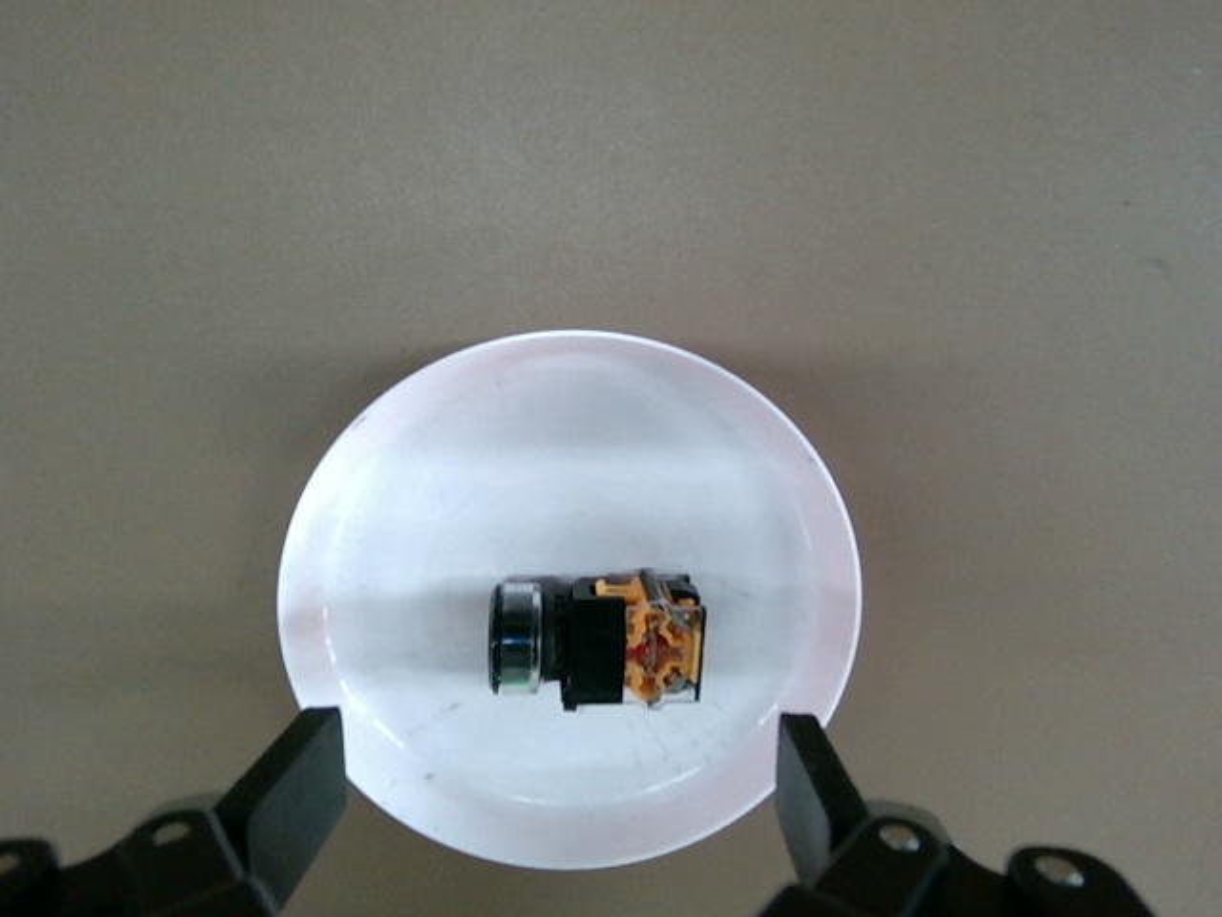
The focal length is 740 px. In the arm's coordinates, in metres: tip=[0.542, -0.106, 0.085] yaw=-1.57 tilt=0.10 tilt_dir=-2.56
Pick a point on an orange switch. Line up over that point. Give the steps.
Orange switch: at (600, 639)
Spot straight below the gripper: (566, 614)
Offset right in the picture ~ 0.010 m
Offset up in the picture ~ -0.006 m
Picture right, in the arm's axes = (cos(yaw), sin(yaw)) = (cos(-1.57), sin(-1.57)) = (0.001, -1.000)
Picture up, in the arm's axes = (-sin(yaw), cos(yaw)) = (1.000, 0.001)
Move = offset right * picture right + offset up * picture up = 0.010 * (0.001, -1.000) + (-0.006) * (1.000, 0.001) = (-0.006, -0.010) m
Goal = tip + move = (0.542, -0.106) + (-0.006, -0.010) = (0.536, -0.116) m
Length of the move = sqrt((-0.006)**2 + (-0.010)**2) = 0.012 m
Lined up already (within 0.02 m)? 0.012 < 0.02, so yes
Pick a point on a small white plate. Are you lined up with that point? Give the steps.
Small white plate: at (382, 480)
Spot straight below the gripper: (566, 614)
Offset right in the picture ~ -0.058 m
Offset up in the picture ~ 0.039 m
Picture right, in the arm's axes = (cos(yaw), sin(yaw)) = (cos(-1.57), sin(-1.57)) = (0.001, -1.000)
Picture up, in the arm's axes = (-sin(yaw), cos(yaw)) = (1.000, 0.001)
Move = offset right * picture right + offset up * picture up = -0.058 * (0.001, -1.000) + 0.039 * (1.000, 0.001) = (0.039, 0.058) m
Goal = tip + move = (0.542, -0.106) + (0.039, 0.058) = (0.581, -0.048) m
Length of the move = sqrt(0.039**2 + 0.058**2) = 0.070 m
Lined up (within 0.02 m)? 0.070 >= 0.02, so no
